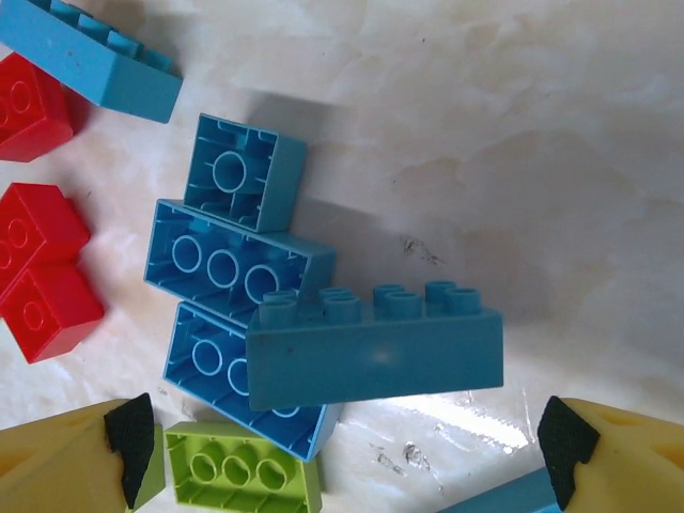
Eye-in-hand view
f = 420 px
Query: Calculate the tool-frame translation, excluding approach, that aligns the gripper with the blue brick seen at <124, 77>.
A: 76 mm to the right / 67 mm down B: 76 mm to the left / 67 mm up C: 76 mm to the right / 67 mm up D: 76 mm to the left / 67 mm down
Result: B: 76 mm to the left / 67 mm up
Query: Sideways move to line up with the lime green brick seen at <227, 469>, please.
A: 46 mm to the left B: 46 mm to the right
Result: A: 46 mm to the left
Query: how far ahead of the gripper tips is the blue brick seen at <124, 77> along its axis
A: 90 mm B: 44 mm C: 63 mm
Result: A: 90 mm
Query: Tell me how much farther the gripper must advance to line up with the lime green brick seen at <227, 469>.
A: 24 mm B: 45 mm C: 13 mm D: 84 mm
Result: B: 45 mm
